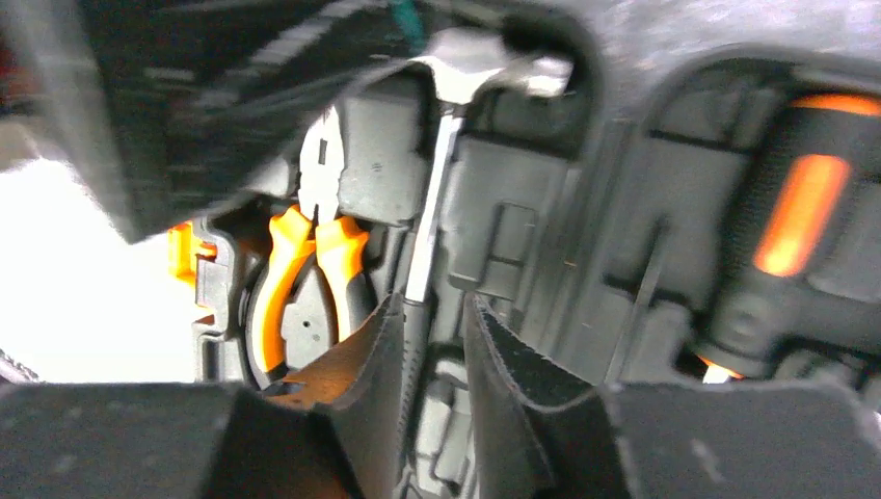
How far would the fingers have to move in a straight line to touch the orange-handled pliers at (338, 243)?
5.4 cm
